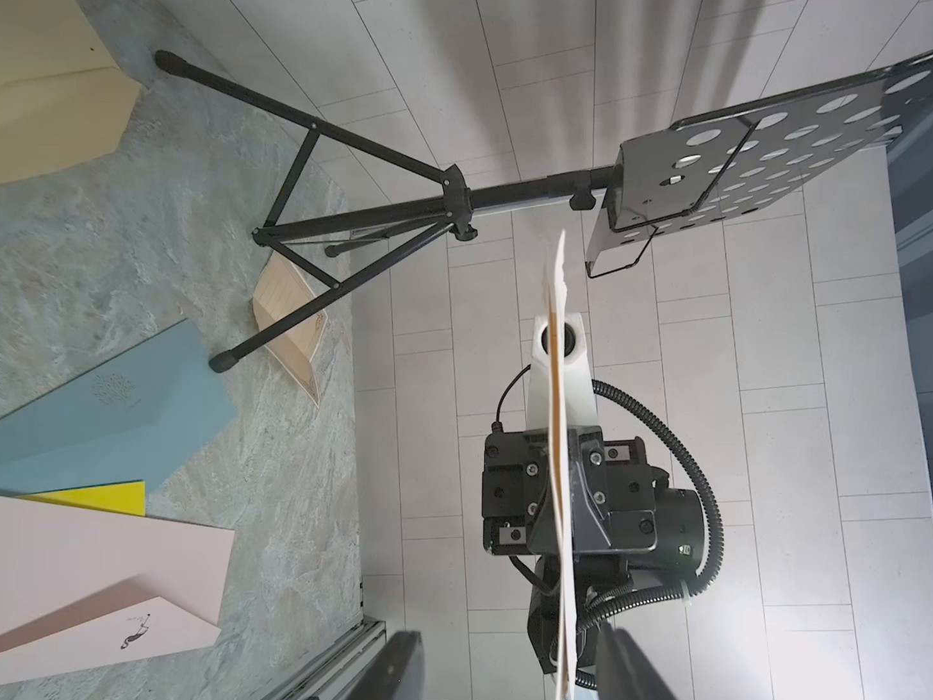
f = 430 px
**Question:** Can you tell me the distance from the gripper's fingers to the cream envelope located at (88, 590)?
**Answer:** 0.414 metres, roughly.

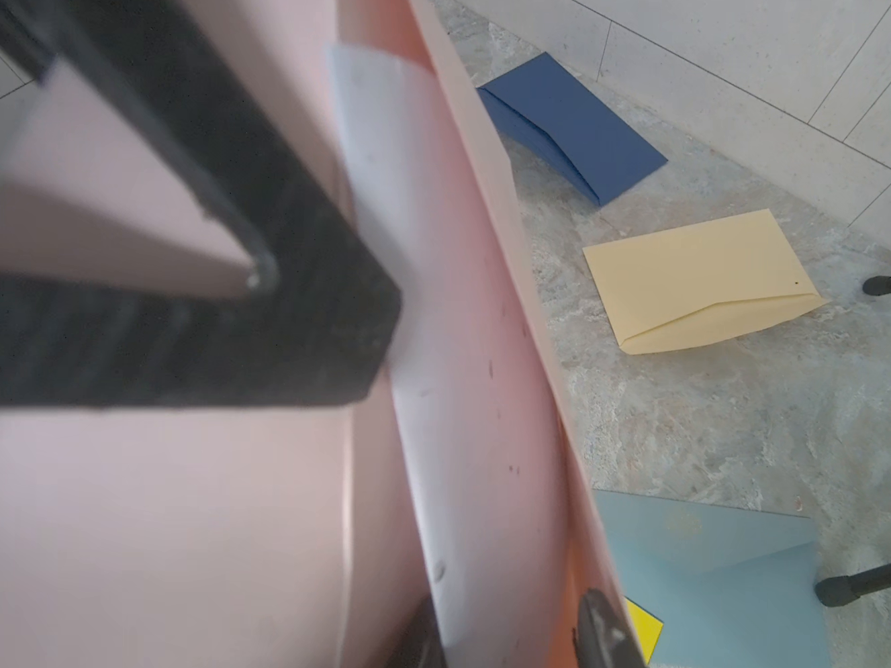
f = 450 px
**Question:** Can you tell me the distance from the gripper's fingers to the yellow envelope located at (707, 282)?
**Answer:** 0.439 metres, roughly.

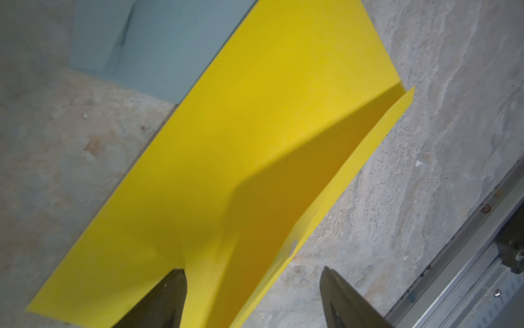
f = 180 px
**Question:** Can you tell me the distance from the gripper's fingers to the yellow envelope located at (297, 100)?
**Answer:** 0.090 metres, roughly.

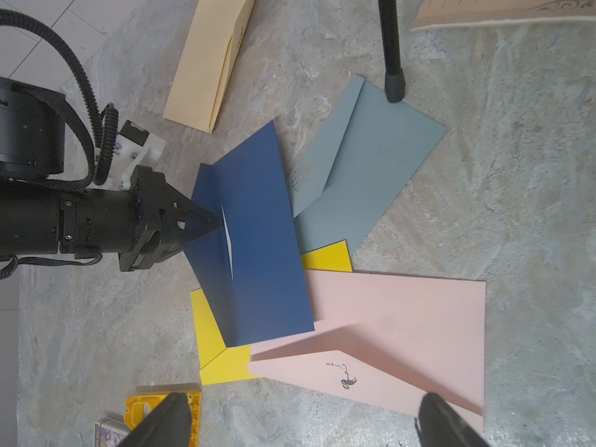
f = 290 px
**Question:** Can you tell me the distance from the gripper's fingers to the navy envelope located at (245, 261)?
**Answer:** 0.262 metres, roughly.

